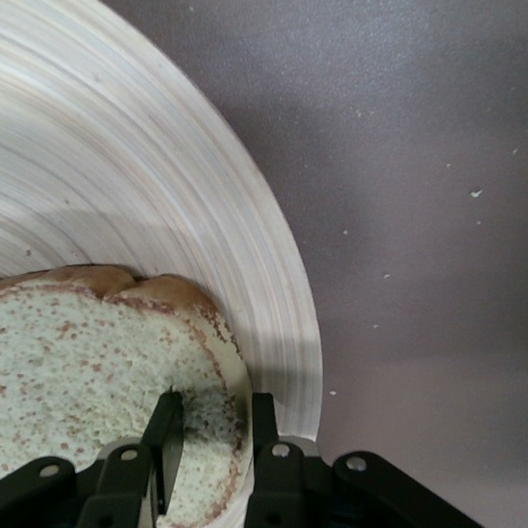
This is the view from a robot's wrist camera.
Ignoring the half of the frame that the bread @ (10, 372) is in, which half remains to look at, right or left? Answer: Right.
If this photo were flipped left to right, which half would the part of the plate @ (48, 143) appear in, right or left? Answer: Right.
